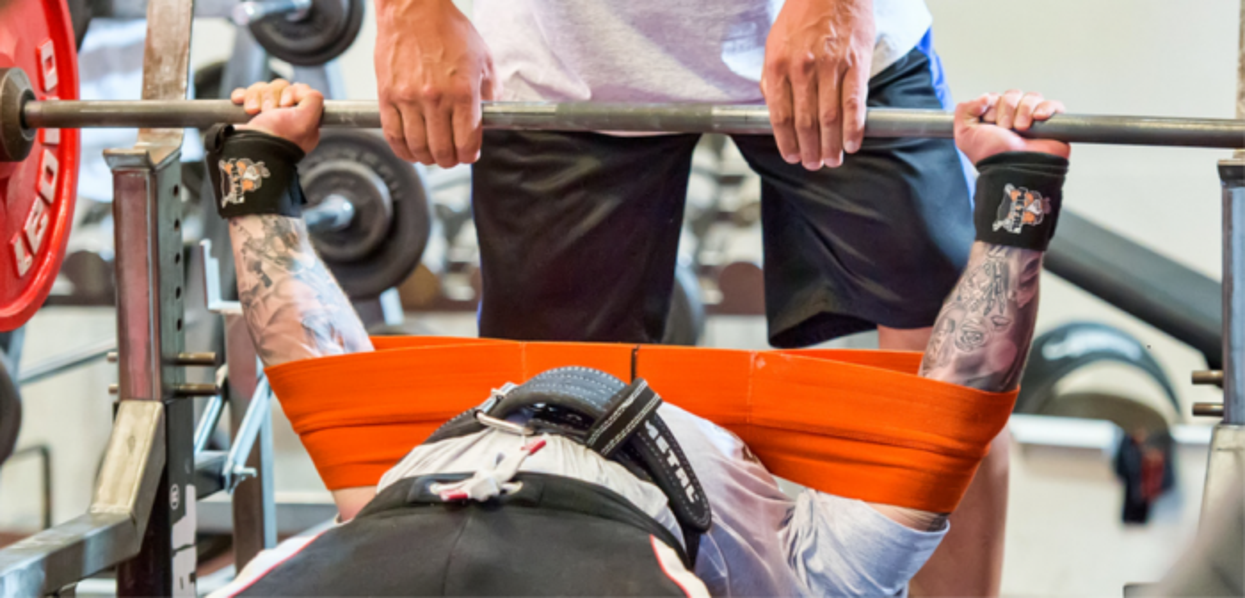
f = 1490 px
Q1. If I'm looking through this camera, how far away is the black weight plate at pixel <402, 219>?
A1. Roughly 2.48m.

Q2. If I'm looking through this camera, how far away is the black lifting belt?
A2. Roughly 1.24m.

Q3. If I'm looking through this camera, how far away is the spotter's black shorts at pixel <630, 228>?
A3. Roughly 1.72m.

